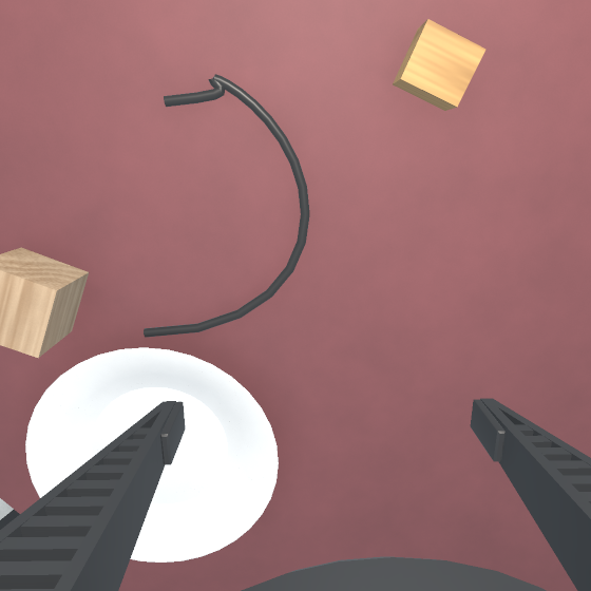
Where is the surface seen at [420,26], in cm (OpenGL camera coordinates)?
(7.9, 17.0, -29.1)

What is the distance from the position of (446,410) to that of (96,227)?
1.009 ft

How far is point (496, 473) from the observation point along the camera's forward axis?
39.7 centimetres

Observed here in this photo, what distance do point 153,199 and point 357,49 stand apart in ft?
0.56

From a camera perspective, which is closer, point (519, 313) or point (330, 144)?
point (330, 144)

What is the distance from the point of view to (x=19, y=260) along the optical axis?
31.1 cm

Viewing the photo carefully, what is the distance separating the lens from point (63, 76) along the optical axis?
301mm

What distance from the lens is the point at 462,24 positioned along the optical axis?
0.979 feet

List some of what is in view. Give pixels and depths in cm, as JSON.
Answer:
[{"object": "cube", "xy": [37, 301], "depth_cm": 29.2}, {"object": "block", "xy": [438, 65], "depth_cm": 28.4}, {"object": "plate", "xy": [205, 464], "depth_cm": 38.3}]

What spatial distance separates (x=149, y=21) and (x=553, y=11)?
10.28 inches

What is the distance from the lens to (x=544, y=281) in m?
0.35

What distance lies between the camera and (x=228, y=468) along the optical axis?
0.38 m

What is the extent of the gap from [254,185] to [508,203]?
0.600 ft

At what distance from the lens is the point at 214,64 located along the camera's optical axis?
30.1 cm

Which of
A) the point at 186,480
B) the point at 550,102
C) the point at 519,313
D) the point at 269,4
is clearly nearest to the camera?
the point at 269,4

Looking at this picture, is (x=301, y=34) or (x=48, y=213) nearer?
(x=301, y=34)

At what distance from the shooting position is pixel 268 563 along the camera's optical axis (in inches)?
16.47

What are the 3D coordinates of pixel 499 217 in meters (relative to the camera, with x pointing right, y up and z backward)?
(0.149, 0.057, -0.334)
